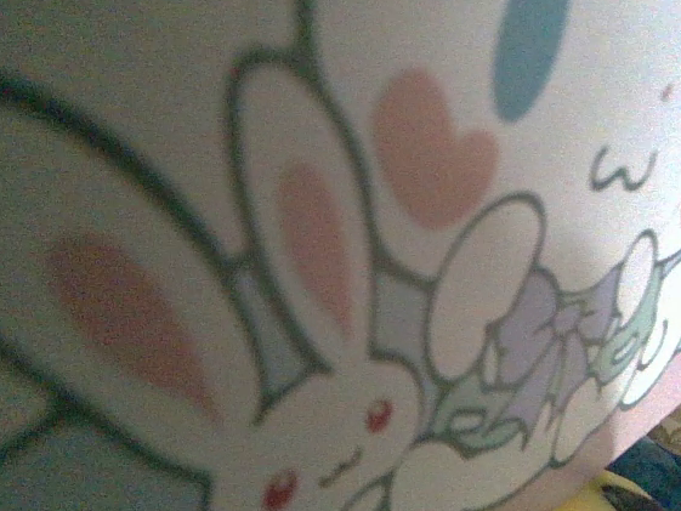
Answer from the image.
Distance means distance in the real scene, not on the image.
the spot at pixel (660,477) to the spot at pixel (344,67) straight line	453 mm
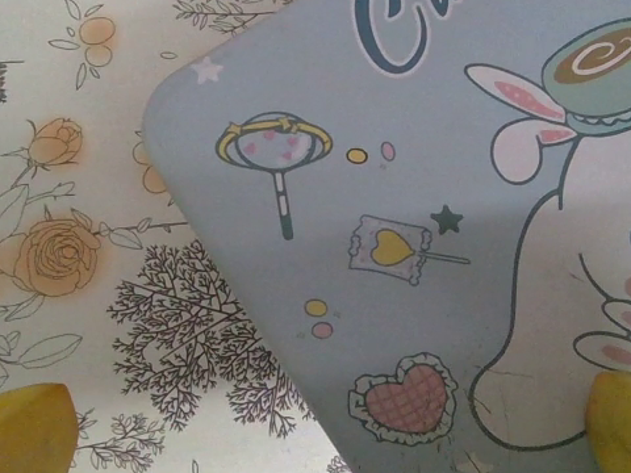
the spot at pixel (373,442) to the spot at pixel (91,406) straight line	108 mm
